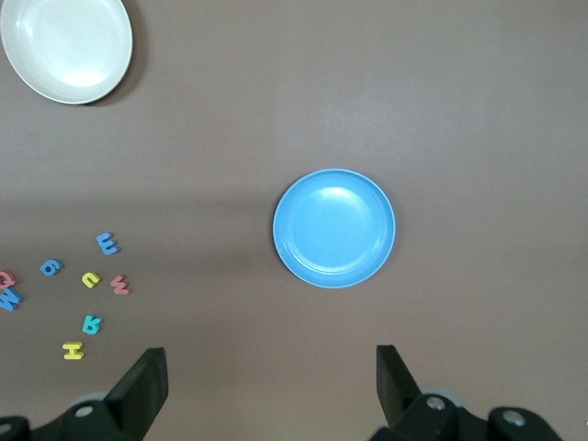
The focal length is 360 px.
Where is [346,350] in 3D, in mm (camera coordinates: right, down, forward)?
(91, 231, 638)

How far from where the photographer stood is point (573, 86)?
1.799 feet

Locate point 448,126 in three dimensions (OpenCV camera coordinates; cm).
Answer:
(24.4, -15.3, 56.5)

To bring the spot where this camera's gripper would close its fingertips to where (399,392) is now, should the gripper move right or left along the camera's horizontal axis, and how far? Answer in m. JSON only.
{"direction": "right", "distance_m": 0.044}

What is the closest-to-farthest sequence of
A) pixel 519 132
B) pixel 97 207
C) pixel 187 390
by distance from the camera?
pixel 519 132 < pixel 97 207 < pixel 187 390

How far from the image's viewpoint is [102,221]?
1.993 ft

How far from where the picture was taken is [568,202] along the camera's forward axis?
1.902ft

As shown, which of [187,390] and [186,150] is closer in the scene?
[186,150]

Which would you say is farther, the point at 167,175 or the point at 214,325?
the point at 214,325

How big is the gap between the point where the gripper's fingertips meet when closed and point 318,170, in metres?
0.446

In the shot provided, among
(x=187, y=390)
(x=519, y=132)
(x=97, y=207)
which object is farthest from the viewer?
(x=187, y=390)

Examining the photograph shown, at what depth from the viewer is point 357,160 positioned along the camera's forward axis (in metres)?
0.579

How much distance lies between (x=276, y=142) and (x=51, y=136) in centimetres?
37.3

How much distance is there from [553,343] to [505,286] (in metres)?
0.142

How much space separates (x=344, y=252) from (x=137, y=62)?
452 millimetres

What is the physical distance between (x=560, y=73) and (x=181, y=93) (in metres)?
0.594

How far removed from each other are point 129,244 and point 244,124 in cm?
28.8

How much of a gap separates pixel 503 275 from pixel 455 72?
1.136 ft

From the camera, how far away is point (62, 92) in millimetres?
552

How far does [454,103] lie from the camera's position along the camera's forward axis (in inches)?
21.98

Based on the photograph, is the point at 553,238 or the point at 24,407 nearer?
the point at 553,238

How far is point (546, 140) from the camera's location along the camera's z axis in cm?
56.4

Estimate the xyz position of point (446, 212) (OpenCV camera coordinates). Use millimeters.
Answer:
(251, -15, 589)

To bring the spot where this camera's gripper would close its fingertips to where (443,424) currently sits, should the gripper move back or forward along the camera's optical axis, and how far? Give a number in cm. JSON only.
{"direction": "back", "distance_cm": 6.9}

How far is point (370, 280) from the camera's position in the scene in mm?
613

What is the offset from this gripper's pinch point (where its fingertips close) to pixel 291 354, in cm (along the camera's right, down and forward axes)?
(0.3, 18.0, 47.9)

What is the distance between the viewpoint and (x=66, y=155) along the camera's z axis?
58.9cm
